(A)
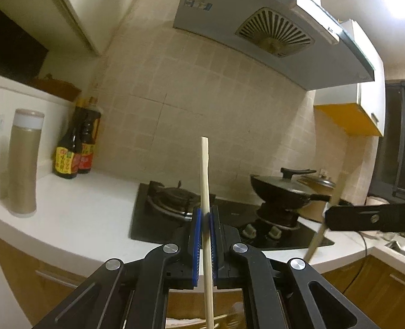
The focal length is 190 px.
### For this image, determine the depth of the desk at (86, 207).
37 centimeters

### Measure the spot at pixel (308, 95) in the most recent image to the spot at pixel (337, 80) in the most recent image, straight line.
28 centimeters

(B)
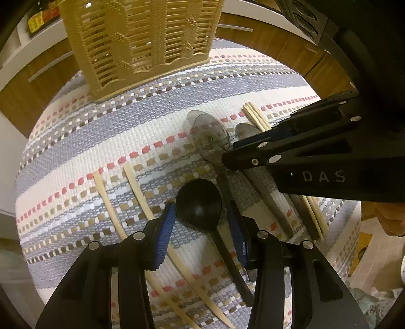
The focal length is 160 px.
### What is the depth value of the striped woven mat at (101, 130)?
17 centimeters

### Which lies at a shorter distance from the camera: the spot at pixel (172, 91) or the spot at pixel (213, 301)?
the spot at pixel (213, 301)

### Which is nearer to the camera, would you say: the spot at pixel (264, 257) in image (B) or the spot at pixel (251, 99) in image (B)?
the spot at pixel (264, 257) in image (B)

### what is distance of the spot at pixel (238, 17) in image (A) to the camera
56 centimeters

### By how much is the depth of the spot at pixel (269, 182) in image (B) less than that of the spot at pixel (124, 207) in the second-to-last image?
27 centimeters

